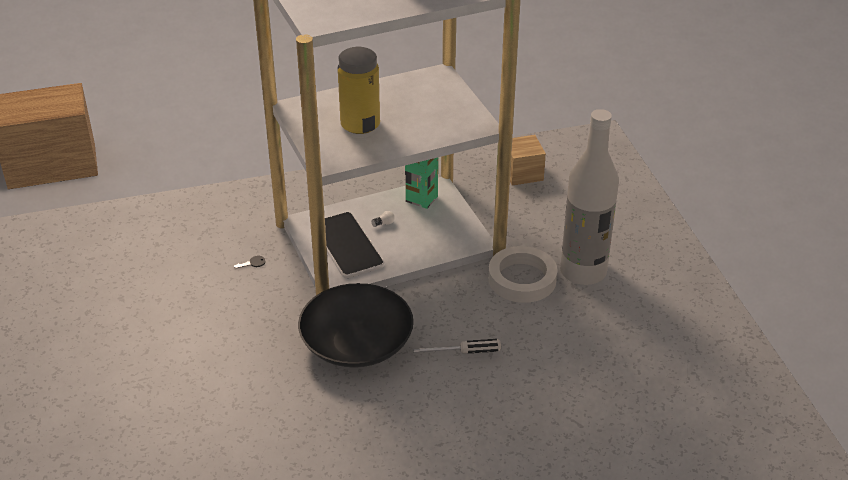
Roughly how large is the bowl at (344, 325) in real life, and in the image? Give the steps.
Actual size: about 17.1 cm
Opposite edges: (298, 325), (412, 325)
Apparent size = 412 - 298 = 114 px
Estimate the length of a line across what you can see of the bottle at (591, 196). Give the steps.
Actual size: about 7.6 cm
Opposite edges: (567, 194), (616, 199)
Apparent size = sqrt((616 - 567)^2 + (199 - 194)^2) = 49 px
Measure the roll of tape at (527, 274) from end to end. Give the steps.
Actual size: about 10.8 cm
Opposite edges: (488, 274), (556, 274)
Apparent size = 556 - 488 = 68 px
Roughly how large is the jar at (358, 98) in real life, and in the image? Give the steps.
Actual size: about 12.8 cm
Opposite edges: (357, 47), (360, 133)
Apparent size = sqrt((360 - 357)^2 + (133 - 47)^2) = 86 px
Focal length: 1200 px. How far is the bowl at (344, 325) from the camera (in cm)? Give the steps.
Distance = focal length * actual size / apparent size = 1200 * 17.1 / 114 = 180.0 cm
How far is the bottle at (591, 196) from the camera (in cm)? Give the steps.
Distance = focal length * actual size / apparent size = 1200 * 7.6 / 49 = 186.1 cm
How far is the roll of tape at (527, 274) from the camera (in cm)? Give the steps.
Distance = focal length * actual size / apparent size = 1200 * 10.8 / 68 = 190.6 cm
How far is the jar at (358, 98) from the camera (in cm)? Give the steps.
Distance = focal length * actual size / apparent size = 1200 * 12.8 / 86 = 178.6 cm
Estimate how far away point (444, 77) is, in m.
1.935
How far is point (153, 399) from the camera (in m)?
1.733
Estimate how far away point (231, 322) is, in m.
1.855
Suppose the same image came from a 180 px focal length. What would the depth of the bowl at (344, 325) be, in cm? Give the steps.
Distance = focal length * actual size / apparent size = 180 * 17.1 / 114 = 27.0 cm
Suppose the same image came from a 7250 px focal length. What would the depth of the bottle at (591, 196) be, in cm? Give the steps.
Distance = focal length * actual size / apparent size = 7250 * 7.6 / 49 = 1124.5 cm
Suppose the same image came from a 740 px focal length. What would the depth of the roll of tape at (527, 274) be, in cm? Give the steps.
Distance = focal length * actual size / apparent size = 740 * 10.8 / 68 = 117.5 cm
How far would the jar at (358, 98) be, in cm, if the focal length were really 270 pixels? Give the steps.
Distance = focal length * actual size / apparent size = 270 * 12.8 / 86 = 40.2 cm
